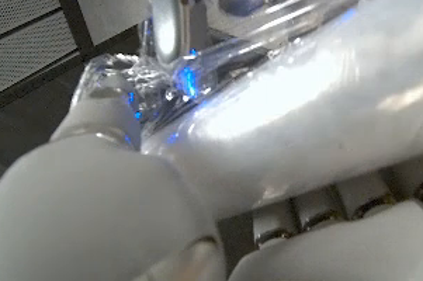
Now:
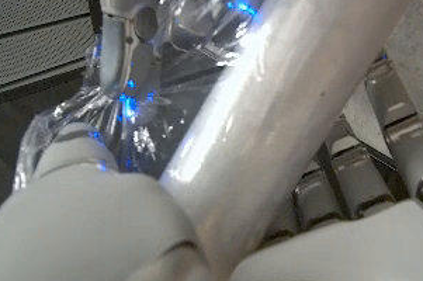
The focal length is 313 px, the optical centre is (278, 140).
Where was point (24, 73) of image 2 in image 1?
[9, 82]
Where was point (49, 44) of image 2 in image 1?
[27, 47]
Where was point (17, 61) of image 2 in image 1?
out of view
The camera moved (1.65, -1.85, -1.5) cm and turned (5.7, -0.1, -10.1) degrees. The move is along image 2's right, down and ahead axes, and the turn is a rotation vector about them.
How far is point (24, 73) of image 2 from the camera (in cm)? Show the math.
Same point in image 1: (9, 82)
Lens distortion: small, but non-square pixels can throw off triangulation
Estimated depth: about 128.3 cm
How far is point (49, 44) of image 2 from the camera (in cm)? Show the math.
Same point in image 1: (27, 47)
Lens distortion: small, but non-square pixels can throw off triangulation
Estimated depth: about 132.7 cm
